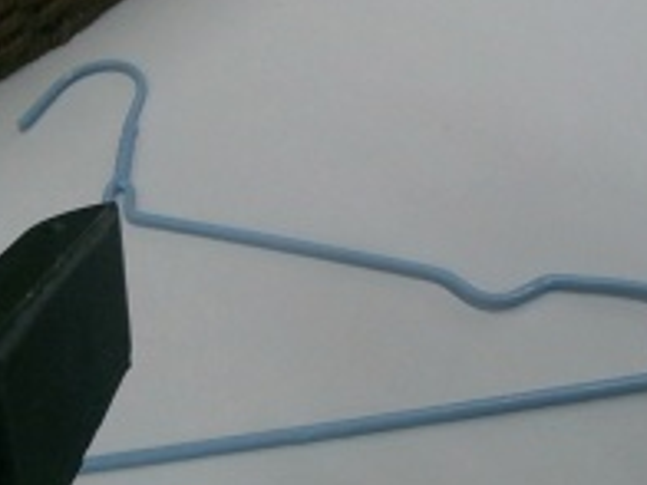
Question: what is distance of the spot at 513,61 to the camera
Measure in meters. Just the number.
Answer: 0.304

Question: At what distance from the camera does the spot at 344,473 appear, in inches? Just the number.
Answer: 8.5

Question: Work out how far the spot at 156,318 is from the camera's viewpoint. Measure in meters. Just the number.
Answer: 0.260

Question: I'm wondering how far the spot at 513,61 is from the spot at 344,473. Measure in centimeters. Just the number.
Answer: 18.6

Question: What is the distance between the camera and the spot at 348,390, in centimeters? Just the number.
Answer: 23.2

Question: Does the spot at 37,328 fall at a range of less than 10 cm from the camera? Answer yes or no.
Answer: yes

